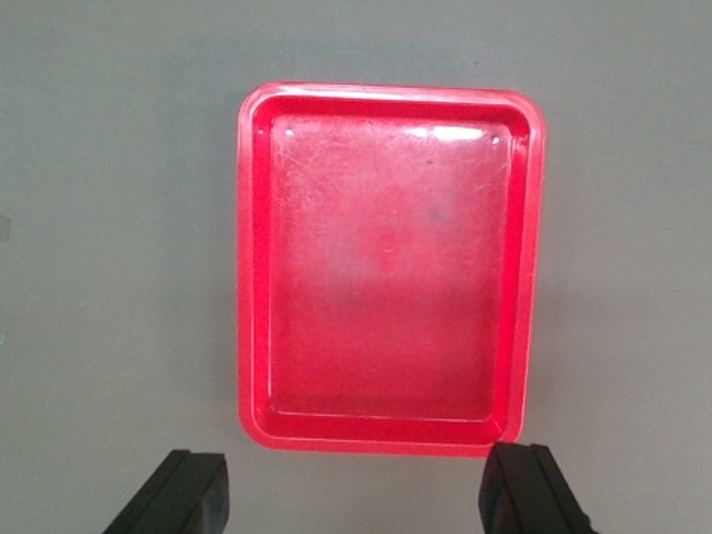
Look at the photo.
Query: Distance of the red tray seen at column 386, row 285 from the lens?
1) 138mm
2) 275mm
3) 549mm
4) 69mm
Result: 3
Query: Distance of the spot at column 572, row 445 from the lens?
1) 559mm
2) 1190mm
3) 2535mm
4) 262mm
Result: 1
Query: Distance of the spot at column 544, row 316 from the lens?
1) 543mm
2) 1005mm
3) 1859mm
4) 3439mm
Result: 1
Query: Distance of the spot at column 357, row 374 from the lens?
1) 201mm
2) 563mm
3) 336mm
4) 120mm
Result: 2
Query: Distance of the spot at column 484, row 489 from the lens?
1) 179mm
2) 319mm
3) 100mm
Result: 1
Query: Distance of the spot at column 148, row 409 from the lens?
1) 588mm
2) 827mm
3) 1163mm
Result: 1
